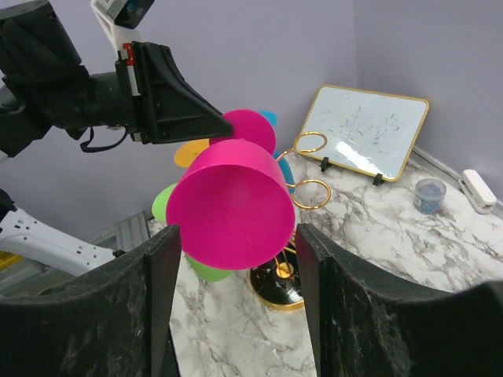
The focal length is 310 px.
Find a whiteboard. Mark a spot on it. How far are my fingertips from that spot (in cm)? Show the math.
Where the fingertips would meet: pixel (238, 227), depth ≈ 14.9 cm
Whiteboard: pixel (371, 129), depth ≈ 78.0 cm
Forward = object depth - fingertip depth = 78.0 - 14.9 = 63.1 cm
Right of the fingertips ≈ 30.6 cm
Down from the fingertips ≈ -17.2 cm
Total distance = sqrt(forward^2 + right^2 + down^2) = sqrt(63.1^2 + 30.6^2 + (-17.2)^2) = 72.2 cm
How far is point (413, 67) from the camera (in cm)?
71.6
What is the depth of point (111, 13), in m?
0.285
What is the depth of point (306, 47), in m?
0.808
